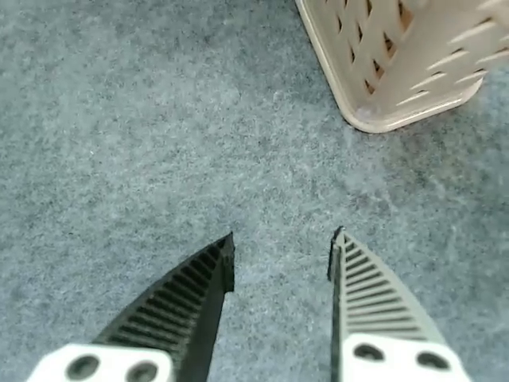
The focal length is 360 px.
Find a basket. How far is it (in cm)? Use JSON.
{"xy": [402, 61], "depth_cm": 11.8}
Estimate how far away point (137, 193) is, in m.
0.18
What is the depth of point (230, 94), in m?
0.19
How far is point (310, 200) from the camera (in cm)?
17.3
